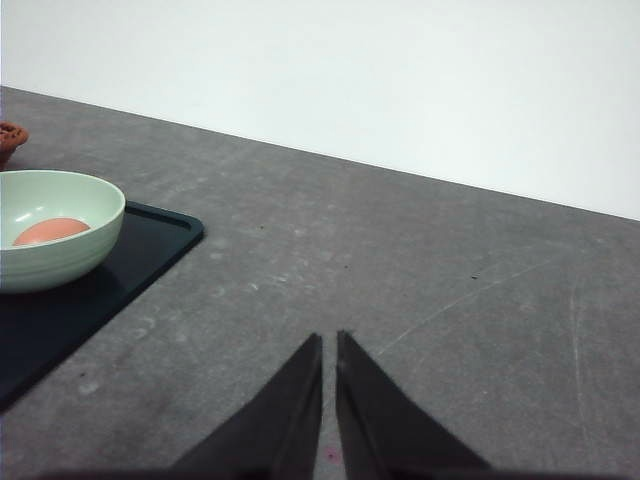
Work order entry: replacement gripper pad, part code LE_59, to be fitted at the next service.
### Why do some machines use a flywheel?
A flywheel stores rotational energy and helps keep a machine's speed steady.

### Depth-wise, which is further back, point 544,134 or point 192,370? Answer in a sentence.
Of point 544,134 and point 192,370, the one with the larger depth is point 544,134.

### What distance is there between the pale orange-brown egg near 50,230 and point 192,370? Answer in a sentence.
Taking depth into account, the pale orange-brown egg near 50,230 and point 192,370 are 15.3 cm apart.

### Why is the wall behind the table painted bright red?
The wall isn't red; it is plain white.

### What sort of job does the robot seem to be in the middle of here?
Possibly tabletop pick-and-place

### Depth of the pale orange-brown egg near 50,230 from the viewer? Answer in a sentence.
Looking through the camera, the pale orange-brown egg near 50,230 is about 33.4 cm away.

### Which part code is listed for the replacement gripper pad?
LE_59

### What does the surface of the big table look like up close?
It is mottled dark grey with faint pale scratches and scuffs.

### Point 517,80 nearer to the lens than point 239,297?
no

